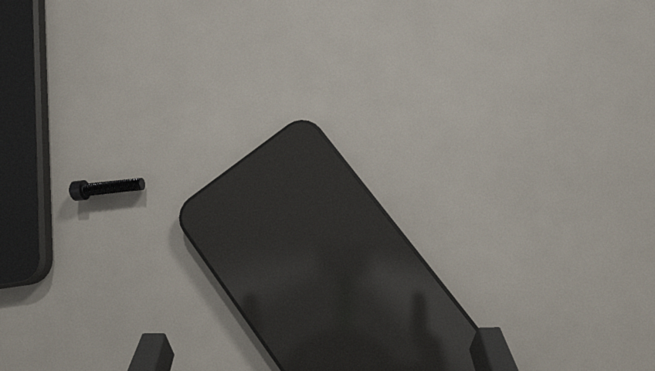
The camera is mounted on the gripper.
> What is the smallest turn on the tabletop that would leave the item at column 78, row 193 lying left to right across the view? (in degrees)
Approximately 6°
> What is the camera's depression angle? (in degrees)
Approximately 81°
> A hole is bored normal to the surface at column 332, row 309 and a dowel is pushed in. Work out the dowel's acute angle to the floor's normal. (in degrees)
Approximately 0°
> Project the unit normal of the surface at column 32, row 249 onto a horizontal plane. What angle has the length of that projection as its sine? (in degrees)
Approximately 0°
